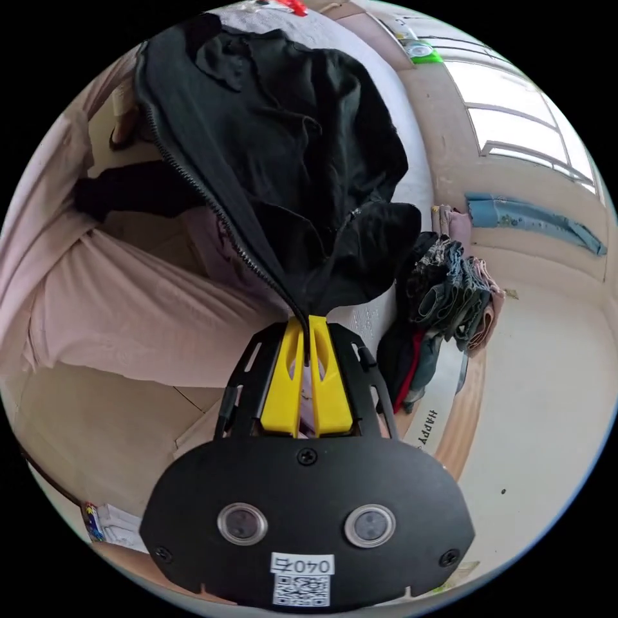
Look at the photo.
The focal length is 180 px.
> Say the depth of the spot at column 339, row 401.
6.7 cm
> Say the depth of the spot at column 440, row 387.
72.1 cm
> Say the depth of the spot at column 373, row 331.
54.5 cm
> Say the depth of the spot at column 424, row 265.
54.8 cm
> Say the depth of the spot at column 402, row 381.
58.9 cm
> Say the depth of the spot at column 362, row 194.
34.7 cm
